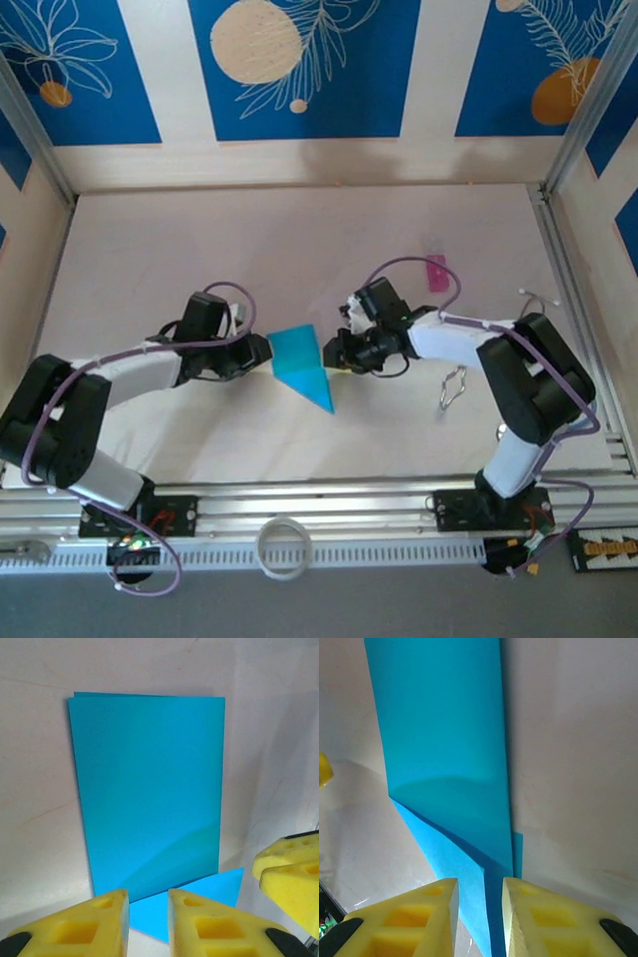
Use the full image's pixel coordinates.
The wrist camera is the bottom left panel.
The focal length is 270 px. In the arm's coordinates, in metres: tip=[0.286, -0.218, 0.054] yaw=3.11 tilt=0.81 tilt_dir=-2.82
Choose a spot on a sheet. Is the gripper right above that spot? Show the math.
Sheet: at (150, 789)
Going straight down, the gripper lands at: (87, 869)
Error right in the picture ≈ 0.038 m
Error up in the picture ≈ 0.031 m
Picture right, in the arm's axes = (cos(yaw), sin(yaw)) = (cos(3.11), sin(3.11)) = (-1.000, 0.032)
Picture up, in the arm's axes = (-sin(yaw), cos(yaw)) = (-0.032, -1.000)
Move = error right * picture right + error up * picture up = 0.038 * (-1.000, 0.032) + 0.031 * (-0.032, -1.000) = (-0.039, -0.030) m
Target = tip + move = (0.286, -0.218) + (-0.039, -0.030) = (0.247, -0.248) m
Distance to move = sqrt((-0.039)^2 + (-0.030)^2) = 0.049 m
Lined up (within 0.02 m)? 0.049 >= 0.02, so no
